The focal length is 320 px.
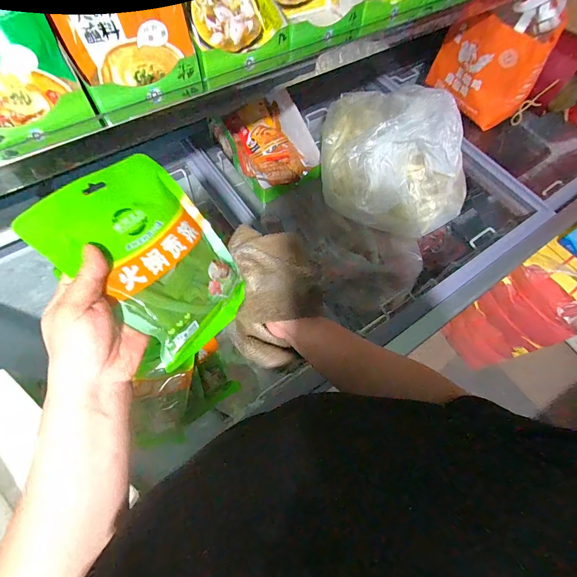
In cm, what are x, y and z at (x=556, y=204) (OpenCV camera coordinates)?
(70.6, -22.1, 83.7)

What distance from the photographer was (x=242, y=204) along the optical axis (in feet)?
2.438

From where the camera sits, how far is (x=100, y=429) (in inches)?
10.40

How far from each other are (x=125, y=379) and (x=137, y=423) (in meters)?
0.277

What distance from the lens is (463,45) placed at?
830mm

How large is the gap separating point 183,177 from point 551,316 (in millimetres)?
1191

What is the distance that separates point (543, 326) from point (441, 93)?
842 millimetres

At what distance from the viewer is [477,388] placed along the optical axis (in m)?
1.490

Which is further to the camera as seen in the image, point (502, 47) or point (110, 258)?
point (502, 47)

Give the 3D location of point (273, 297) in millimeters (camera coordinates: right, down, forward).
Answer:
(-16, 10, 358)

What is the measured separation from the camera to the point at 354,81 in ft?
3.323

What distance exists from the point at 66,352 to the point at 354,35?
0.663 meters

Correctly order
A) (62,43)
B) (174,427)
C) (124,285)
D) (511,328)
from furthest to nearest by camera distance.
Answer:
1. (511,328)
2. (174,427)
3. (62,43)
4. (124,285)

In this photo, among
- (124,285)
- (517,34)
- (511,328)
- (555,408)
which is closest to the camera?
(124,285)

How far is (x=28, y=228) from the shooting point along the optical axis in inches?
10.07

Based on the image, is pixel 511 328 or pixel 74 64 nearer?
pixel 74 64

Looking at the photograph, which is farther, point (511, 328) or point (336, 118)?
point (511, 328)

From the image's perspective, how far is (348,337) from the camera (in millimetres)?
404

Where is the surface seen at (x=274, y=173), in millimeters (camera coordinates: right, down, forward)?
(-33, -267, 741)

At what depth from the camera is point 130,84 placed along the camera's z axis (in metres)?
0.437

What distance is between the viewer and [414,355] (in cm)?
158.5

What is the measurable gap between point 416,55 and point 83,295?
1190mm
